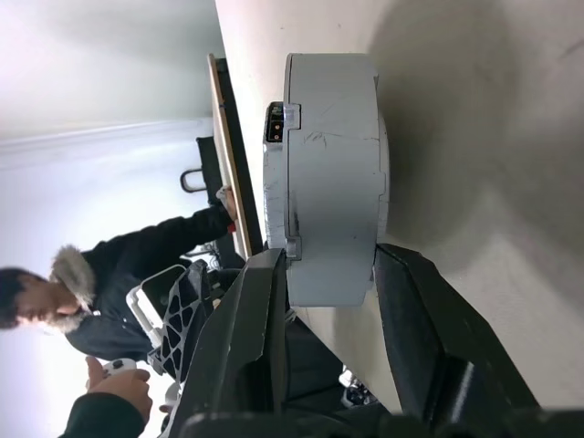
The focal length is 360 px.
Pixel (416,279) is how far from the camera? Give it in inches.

3.0 inches

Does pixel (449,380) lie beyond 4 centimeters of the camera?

yes

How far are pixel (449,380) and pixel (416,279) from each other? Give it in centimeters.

2.1 centimeters

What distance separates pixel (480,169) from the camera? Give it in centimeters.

10.5 centimeters

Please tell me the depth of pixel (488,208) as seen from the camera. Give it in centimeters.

10.5 centimeters

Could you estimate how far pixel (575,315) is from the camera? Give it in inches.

3.4 inches

